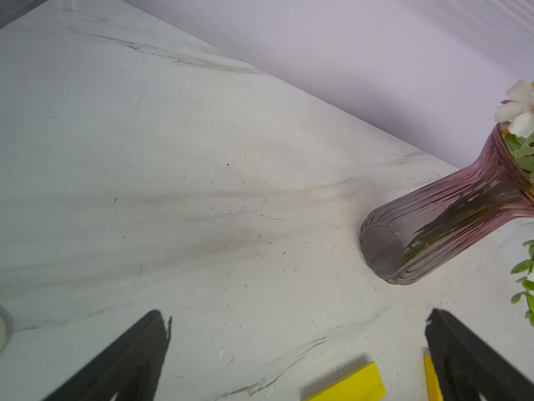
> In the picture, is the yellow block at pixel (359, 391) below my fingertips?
Yes.
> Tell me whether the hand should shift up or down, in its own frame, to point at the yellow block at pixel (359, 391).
Go down.
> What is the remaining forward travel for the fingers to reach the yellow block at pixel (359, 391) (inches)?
3.6 in or so.
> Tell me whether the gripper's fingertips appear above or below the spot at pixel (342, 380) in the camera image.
The gripper's fingertips appear above the spot at pixel (342, 380) in the camera image.
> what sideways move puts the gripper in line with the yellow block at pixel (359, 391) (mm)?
About 61 mm to the right.
